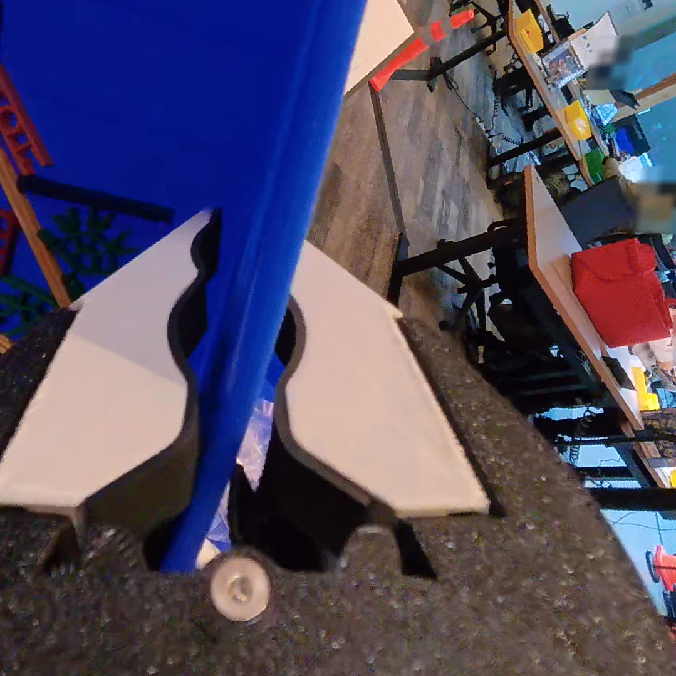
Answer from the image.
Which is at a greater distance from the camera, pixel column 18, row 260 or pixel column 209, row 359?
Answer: pixel column 18, row 260
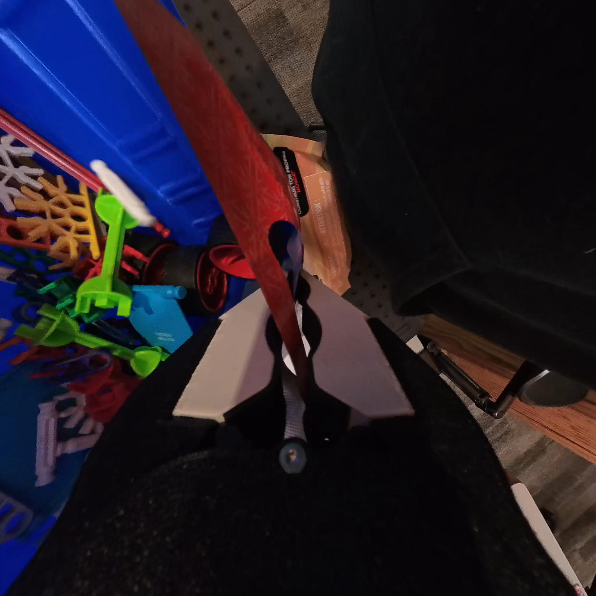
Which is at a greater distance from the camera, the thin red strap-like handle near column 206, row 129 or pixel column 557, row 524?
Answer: pixel column 557, row 524
